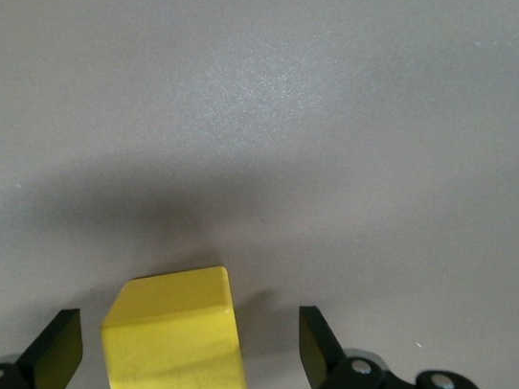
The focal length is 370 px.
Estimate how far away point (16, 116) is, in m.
0.171
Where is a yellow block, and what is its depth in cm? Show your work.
Pixel: (169, 327)
Opposite edges: (105, 356), (237, 336)
Apparent size = sqrt((237 - 105)**2 + (356 - 336)**2) = 134 px
True size ~ 5.0 cm
Depth = focal length * true size / apparent size = 370 * 5.0 / 134 = 13.8 cm
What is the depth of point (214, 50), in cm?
17.0
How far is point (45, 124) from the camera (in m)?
0.172
